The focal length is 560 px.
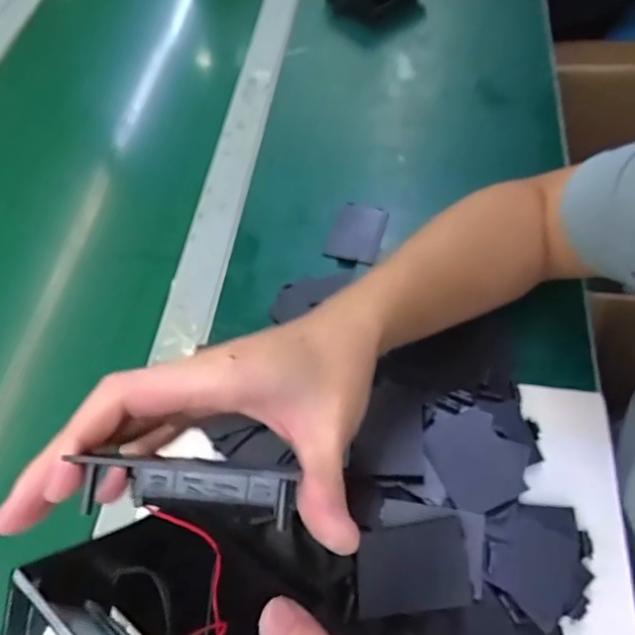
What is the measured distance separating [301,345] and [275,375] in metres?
0.03

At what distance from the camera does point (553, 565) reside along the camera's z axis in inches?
13.46

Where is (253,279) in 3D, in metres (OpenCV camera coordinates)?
(-0.055, -0.033, 0.485)

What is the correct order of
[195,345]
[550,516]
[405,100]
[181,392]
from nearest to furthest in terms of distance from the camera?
1. [181,392]
2. [550,516]
3. [195,345]
4. [405,100]

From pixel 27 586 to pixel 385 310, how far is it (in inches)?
7.37

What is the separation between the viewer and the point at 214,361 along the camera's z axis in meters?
0.23

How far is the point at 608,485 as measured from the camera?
1.260ft

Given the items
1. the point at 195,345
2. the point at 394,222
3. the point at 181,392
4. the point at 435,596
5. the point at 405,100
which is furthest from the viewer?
the point at 405,100

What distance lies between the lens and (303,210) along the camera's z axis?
20.53 inches

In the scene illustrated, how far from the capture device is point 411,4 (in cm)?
66.3

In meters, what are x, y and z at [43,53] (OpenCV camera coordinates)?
(-0.677, -0.653, 1.365)

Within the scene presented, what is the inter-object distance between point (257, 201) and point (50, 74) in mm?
1208

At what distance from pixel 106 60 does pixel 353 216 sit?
121.1 cm

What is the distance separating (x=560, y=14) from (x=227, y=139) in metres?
0.89

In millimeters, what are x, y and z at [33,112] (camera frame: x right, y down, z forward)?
(-750, -541, 1468)

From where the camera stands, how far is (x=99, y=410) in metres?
0.21

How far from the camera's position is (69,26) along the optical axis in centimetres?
134.5

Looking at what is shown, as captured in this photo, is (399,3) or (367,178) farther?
(399,3)

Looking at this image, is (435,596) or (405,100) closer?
(435,596)

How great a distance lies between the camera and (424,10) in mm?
684

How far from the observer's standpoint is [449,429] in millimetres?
379

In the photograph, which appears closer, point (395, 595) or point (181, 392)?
point (181, 392)

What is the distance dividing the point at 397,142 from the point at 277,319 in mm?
229
